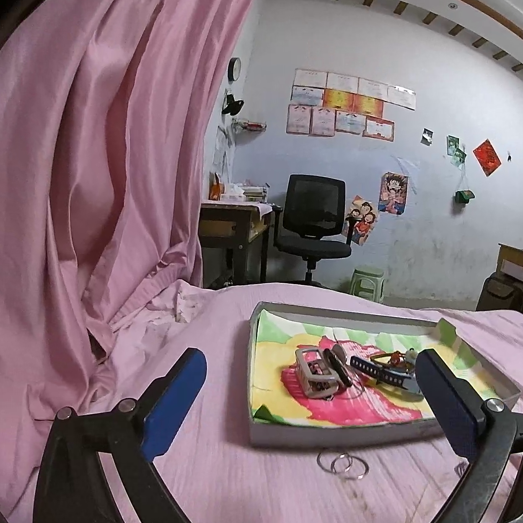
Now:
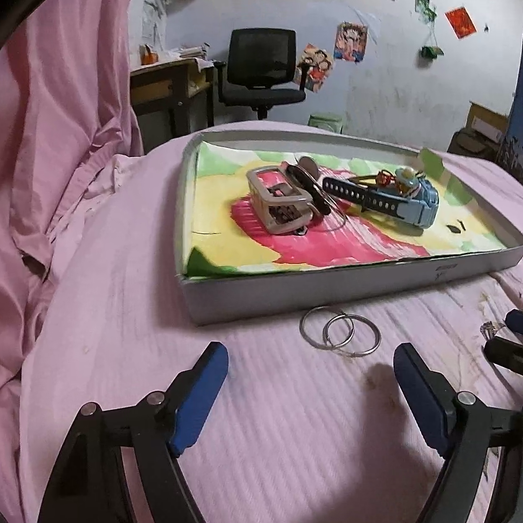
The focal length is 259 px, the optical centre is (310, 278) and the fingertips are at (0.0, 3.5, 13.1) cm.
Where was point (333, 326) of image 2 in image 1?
[338, 460]
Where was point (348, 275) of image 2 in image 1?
[352, 432]
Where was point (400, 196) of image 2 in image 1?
[406, 373]
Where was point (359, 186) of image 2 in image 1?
[376, 365]
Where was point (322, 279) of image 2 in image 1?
[335, 433]
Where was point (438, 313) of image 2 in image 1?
[418, 458]
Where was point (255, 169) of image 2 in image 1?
[301, 347]
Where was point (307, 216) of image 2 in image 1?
[334, 387]
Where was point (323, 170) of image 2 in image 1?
[354, 346]
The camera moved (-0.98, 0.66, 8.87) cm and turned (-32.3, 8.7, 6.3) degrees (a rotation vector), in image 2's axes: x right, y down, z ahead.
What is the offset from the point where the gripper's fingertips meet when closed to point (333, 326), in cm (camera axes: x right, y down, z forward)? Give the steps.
Match in image 1: (338, 460)
Lens distortion: too large to triangulate
Depth ≈ 13.6 cm
Right of the camera = (x - centre x) × depth / focal length = (333 - 310) × 13.6 / 259 = 1.2 cm
Down from the camera = (y - centre y) × depth / focal length = (326 - 278) × 13.6 / 259 = 2.5 cm
Offset = (right, down, depth) - fingertips = (1.2, 2.5, 13.6) - (0.0, 3.5, 13.1) = (1.2, -1.0, 0.5) cm
Would the fingertips close on that exact spot? maybe
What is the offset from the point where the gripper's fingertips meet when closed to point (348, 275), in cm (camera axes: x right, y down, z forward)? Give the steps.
Match in image 1: (352, 432)
Lens distortion: too large to triangulate
Depth ≈ 12.7 cm
Right of the camera = (x - centre x) × depth / focal length = (348 - 310) × 12.7 / 259 = 1.9 cm
Down from the camera = (y - centre y) × depth / focal length = (275 - 278) × 12.7 / 259 = -0.1 cm
Offset = (right, down, depth) - fingertips = (1.9, -0.1, 12.7) - (0.0, 3.5, 13.1) = (1.9, -3.6, -0.4) cm
Would the fingertips close on that exact spot? no
